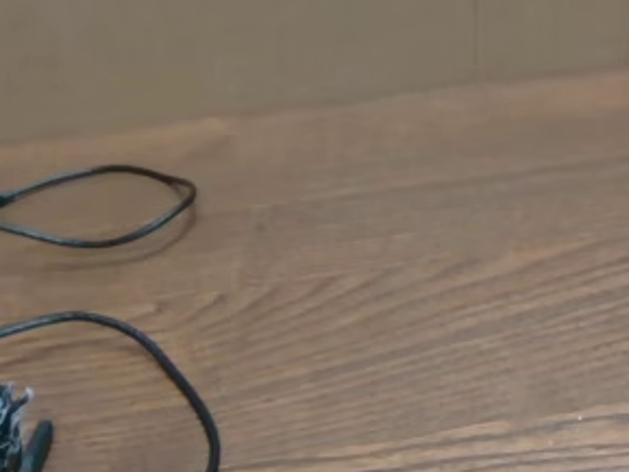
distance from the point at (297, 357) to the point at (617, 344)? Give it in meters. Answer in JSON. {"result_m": 0.157}
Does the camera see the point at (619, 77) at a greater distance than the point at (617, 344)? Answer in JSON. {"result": true}
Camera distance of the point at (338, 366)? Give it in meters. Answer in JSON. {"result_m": 0.351}
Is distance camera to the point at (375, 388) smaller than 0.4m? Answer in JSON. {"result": true}
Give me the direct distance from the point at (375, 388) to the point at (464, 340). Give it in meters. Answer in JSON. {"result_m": 0.053}
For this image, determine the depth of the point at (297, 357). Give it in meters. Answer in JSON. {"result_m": 0.359}
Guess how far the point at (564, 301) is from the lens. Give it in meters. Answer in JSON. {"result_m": 0.367}
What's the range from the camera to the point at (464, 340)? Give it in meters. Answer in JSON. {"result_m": 0.353}
